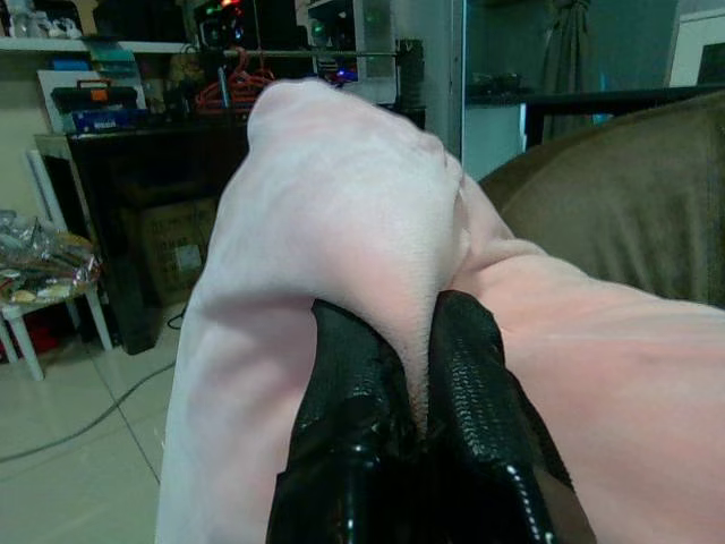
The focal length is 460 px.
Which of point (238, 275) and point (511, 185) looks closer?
point (238, 275)

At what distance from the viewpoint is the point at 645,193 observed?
52.5 centimetres

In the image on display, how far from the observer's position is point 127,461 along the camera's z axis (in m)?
1.018

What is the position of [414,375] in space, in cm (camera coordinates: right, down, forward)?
(0.7, 1.6, 6.9)

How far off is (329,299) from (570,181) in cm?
51.9

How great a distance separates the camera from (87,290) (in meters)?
1.348

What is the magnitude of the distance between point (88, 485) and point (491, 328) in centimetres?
116.2

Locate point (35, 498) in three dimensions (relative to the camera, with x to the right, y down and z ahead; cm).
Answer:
(-67.1, 47.3, 94.3)

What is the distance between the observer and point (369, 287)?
75mm

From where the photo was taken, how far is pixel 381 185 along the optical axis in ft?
0.323

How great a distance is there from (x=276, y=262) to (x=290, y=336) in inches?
0.72

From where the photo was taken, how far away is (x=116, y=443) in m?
1.074

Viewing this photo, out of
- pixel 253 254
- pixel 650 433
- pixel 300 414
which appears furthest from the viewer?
pixel 253 254

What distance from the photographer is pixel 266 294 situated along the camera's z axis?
107 millimetres

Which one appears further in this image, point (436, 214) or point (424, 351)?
point (436, 214)

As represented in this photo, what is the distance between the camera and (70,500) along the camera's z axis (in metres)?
0.932

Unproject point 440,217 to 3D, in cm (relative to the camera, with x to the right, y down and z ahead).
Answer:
(1.5, -1.0, 9.0)

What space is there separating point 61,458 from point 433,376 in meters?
1.269

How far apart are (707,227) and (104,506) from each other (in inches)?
43.57

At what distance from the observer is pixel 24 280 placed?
4.160 feet

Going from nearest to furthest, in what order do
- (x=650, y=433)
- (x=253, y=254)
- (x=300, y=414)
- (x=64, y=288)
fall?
(x=300, y=414)
(x=650, y=433)
(x=253, y=254)
(x=64, y=288)

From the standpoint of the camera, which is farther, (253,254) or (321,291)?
(253,254)

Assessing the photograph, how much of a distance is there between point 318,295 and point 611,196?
0.532 meters
